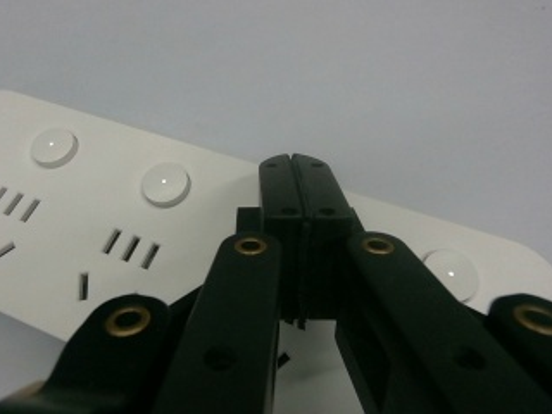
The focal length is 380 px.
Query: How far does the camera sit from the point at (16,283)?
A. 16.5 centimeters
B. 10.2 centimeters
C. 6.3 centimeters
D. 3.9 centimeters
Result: B
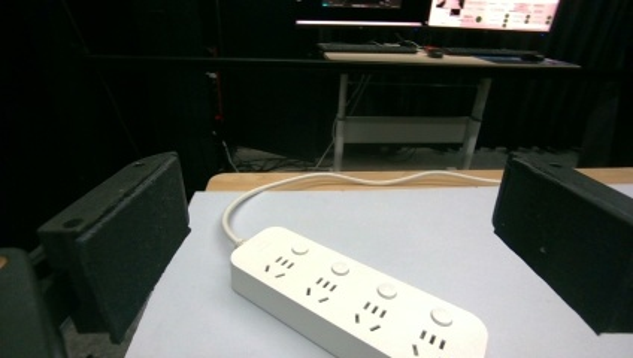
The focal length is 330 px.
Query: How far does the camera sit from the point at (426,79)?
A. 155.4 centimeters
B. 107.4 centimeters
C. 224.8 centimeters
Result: C
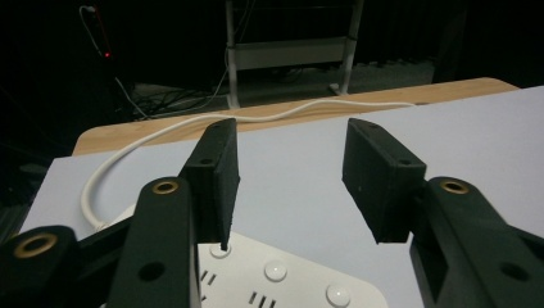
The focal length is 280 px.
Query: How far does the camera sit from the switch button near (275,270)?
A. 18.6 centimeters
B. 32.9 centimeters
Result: A
